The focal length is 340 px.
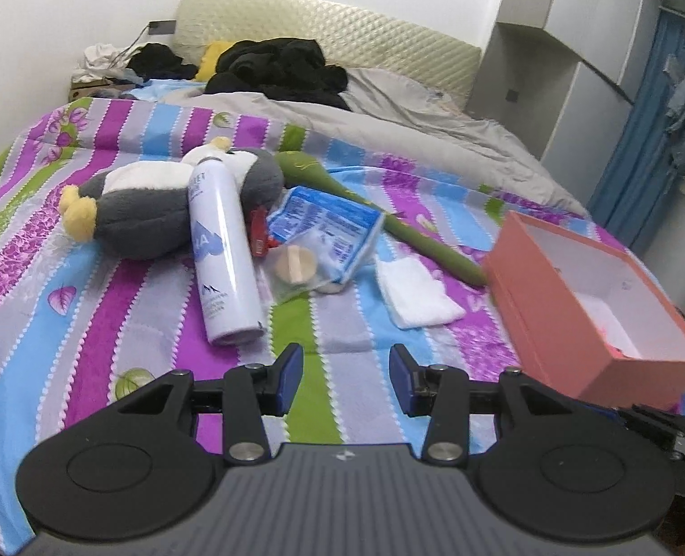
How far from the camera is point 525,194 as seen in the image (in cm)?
83.0

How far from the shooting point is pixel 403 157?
713 millimetres

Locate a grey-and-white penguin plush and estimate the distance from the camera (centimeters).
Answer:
(136, 202), 30.4 centimeters

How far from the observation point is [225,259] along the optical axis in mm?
313

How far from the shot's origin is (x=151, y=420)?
0.203ft

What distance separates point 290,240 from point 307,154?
0.937 ft

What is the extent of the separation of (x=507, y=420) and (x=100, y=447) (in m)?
0.09

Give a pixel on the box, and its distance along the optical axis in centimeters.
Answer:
(568, 300), 31.2 centimeters

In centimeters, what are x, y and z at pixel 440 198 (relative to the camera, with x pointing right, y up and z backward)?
(21.3, 17.3, -69.9)

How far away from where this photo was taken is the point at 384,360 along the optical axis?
34.3 centimetres

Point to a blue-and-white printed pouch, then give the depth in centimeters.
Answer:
(329, 225), 42.6 centimeters

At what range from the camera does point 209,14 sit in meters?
1.32

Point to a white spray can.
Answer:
[222,251]

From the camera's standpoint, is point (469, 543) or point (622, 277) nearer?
point (469, 543)

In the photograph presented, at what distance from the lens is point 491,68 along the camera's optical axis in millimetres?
1756

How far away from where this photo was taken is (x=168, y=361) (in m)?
0.27

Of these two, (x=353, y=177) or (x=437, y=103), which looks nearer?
(x=353, y=177)

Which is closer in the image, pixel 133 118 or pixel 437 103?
pixel 133 118

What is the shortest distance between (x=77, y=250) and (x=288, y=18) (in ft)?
5.81

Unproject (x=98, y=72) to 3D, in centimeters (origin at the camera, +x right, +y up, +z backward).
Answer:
(-120.3, 100.2, -108.3)

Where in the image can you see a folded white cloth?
[415,292]

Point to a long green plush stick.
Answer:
(391, 220)

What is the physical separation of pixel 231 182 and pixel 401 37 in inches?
71.97
